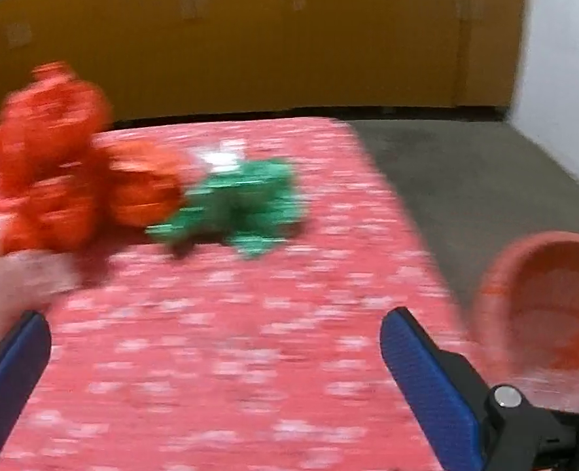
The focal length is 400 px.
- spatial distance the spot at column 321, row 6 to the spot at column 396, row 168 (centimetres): 69.1
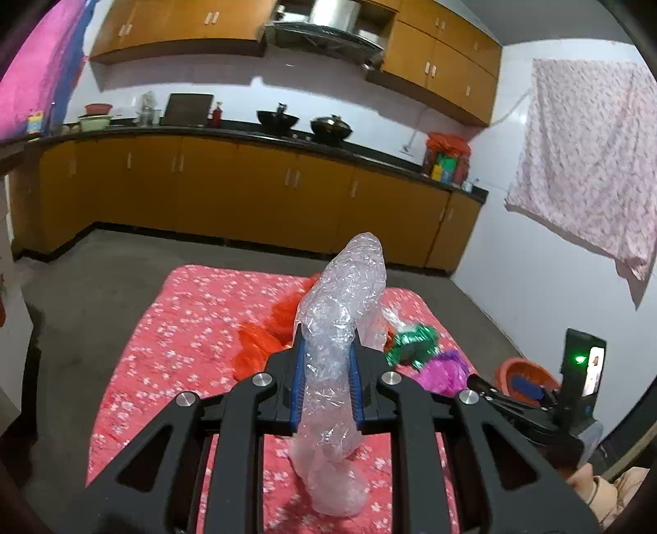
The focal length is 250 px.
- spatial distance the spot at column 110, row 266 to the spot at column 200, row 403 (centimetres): 161.3
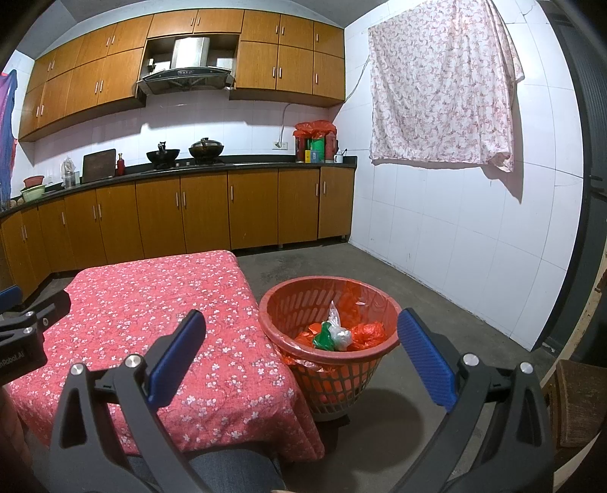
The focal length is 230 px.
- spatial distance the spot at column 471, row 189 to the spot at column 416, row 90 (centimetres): 78.0
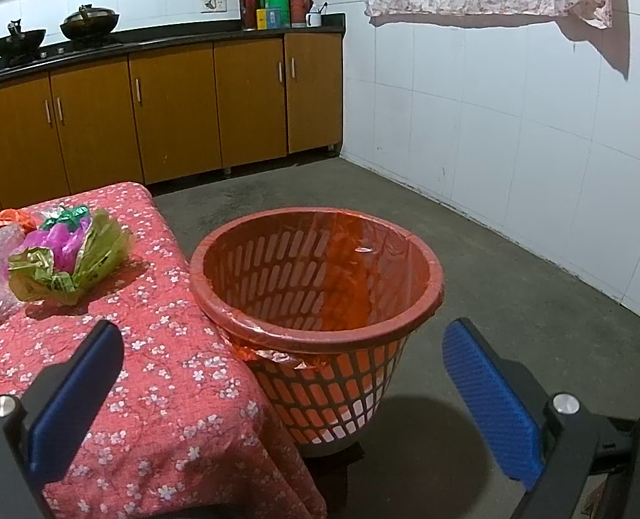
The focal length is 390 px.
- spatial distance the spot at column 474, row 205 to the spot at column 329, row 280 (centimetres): 120.2
